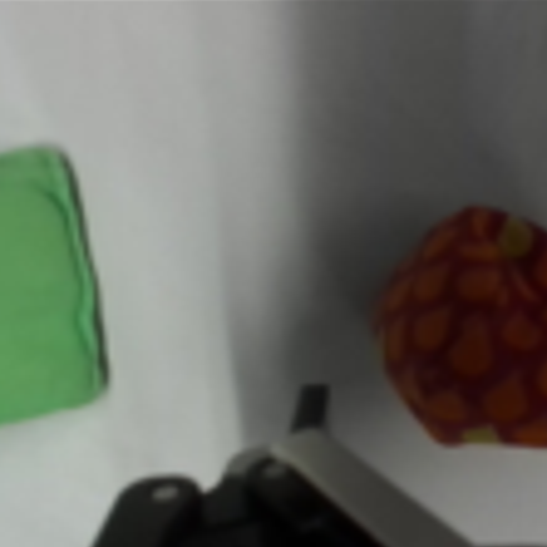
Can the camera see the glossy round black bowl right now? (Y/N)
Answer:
N.
For the log: distance between the spot at column 229, row 115 and the spot at column 293, row 337? Report lengths in cm.
Answer:
7.4 cm.
Please compute the straight-line distance between the spot at column 56, row 199 and the spot at column 505, row 105. Report lengths in cm.
Answer:
13.9 cm.
